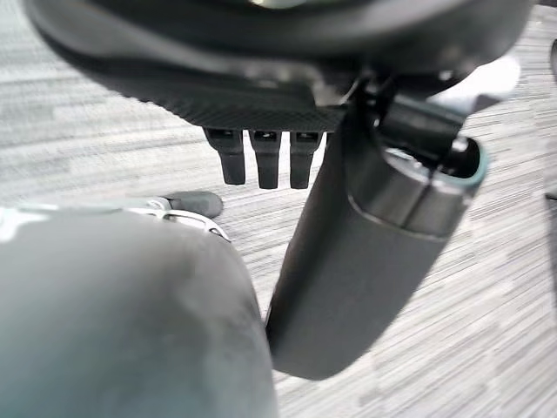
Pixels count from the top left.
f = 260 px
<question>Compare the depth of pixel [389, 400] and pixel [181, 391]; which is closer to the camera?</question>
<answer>pixel [181, 391]</answer>
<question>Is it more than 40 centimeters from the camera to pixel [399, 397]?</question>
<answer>Yep.</answer>
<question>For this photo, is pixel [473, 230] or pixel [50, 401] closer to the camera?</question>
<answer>pixel [50, 401]</answer>
